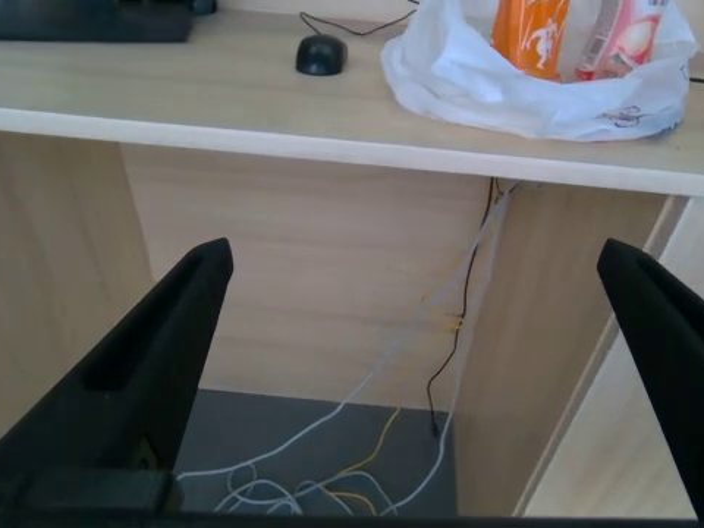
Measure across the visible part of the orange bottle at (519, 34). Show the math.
True size ≈ 5.9 cm
Edges: (493, 31), (561, 40)
Size in pixels = √((561 - 493)² + (40 - 31)²) = 69 px
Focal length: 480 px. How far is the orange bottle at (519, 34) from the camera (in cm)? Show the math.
Depth = focal length · true size / size in pixels = 480 · 5.9 / 69 = 41.0 cm
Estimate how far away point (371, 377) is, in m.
1.193
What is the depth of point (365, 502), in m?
1.072
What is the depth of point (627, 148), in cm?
39.1
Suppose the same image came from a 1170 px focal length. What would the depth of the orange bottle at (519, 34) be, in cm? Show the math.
Depth = focal length · true size / size in pixels = 1170 · 5.9 / 69 = 100.0 cm
